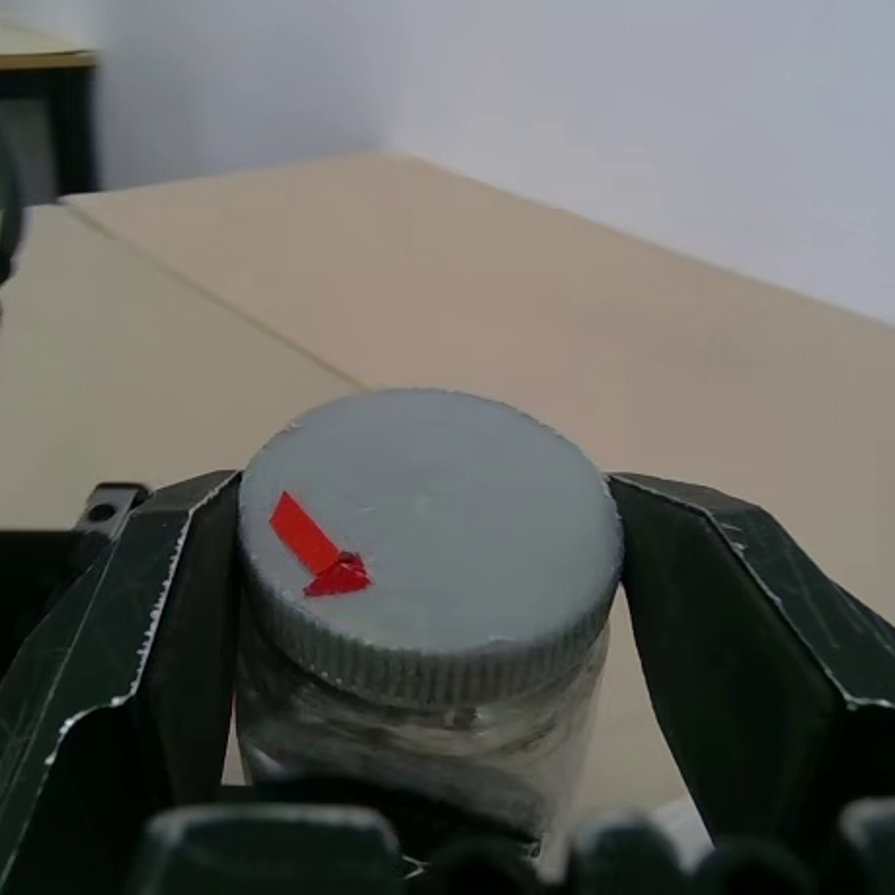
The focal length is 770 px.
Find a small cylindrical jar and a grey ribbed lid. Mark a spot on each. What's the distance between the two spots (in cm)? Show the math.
Small cylindrical jar: at (435, 539), depth ~ 8.5 cm
Grey ribbed lid: at (478, 515), depth ~ 8.8 cm
Offset in the image plane ~ 0.6 cm
Depth offset = 8.8 - 8.5 = 0.3 cm
Distance = sqrt(offset in the image plane**2 + depth offset**2) = sqrt(0.6**2 + 0.3**2) = 0.7 cm
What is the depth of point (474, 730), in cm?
8.0
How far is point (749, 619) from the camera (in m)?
0.07
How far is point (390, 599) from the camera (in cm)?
7.8
